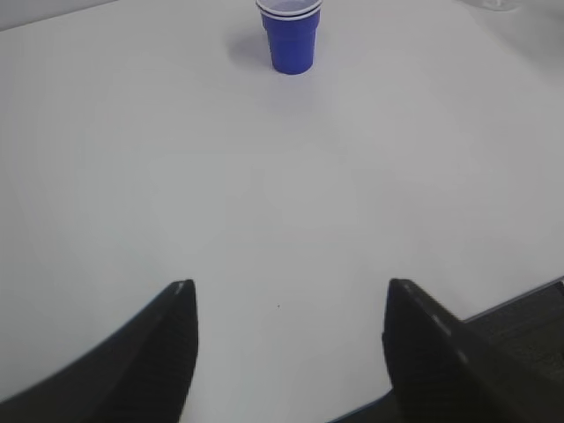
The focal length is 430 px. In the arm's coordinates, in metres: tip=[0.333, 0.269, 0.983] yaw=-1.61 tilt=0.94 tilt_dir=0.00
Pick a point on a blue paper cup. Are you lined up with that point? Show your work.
Blue paper cup: pixel (290, 35)
Spot straight below the gripper: (299, 414)
Error right in the image ≈ -0.006 m
Error up in the image ≈ 0.358 m
Image right, in the arm's axes = (cos(yaw), sin(yaw)) = (cos(-1.61), sin(-1.61)) = (-0.039, -0.999)
Image up, in the arm's axes = (-sin(yaw), cos(yaw)) = (0.999, -0.039)
Move = error right × image right + error up × image up = -0.006 × (-0.039, -0.999) + 0.358 × (0.999, -0.039) = (0.358, -0.008) m
Goal = tip + move = (0.333, 0.269) + (0.358, -0.008) = (0.691, 0.261) m
Length of the move = √(0.358² + (-0.008)²) = 0.358 m
Lined up (within 0.02 m)? 0.358 ≥ 0.02, so no
